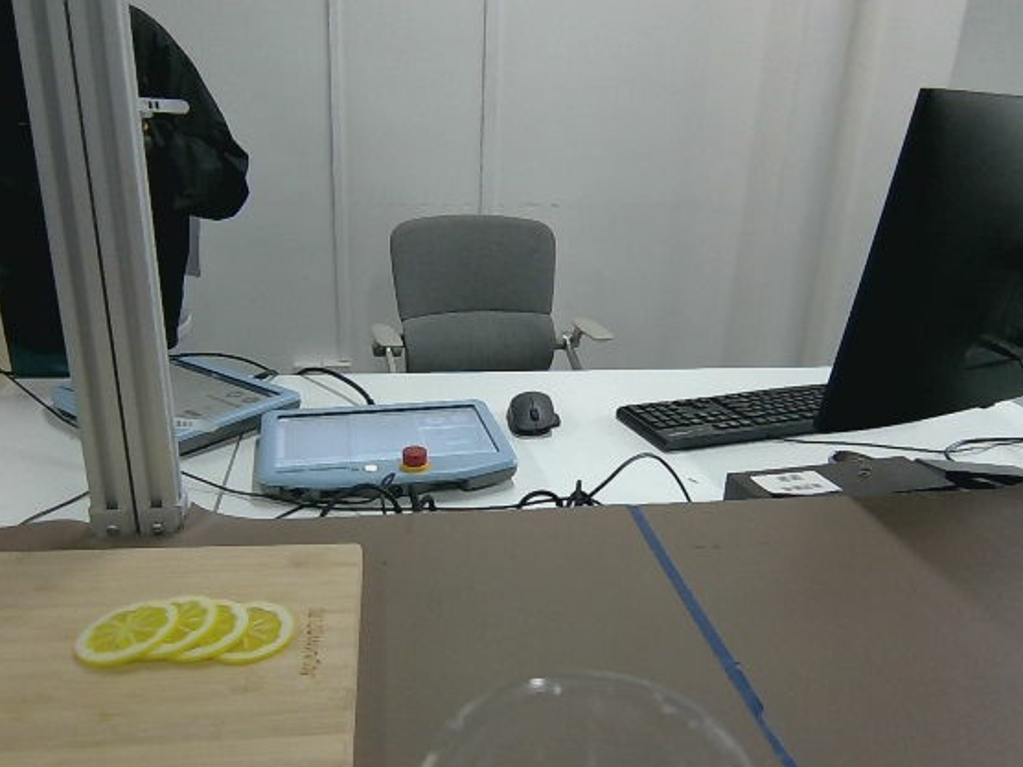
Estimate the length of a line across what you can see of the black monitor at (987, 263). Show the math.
Real size ≈ 31.7 cm
Edge pixels: (959, 409), (1020, 99)
Size in pixels = √((1020 − 959)² + (409 − 99)²) = 316 px
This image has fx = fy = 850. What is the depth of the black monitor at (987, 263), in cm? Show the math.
Depth = focal length × real size / size in pixels = 850 × 31.7 / 316 = 85.3 cm
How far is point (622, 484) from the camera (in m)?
1.026
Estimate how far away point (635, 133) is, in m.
2.523
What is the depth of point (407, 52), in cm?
232.3
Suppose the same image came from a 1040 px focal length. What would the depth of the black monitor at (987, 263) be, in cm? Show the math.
Depth = focal length × real size / size in pixels = 1040 × 31.7 / 316 = 104.3 cm
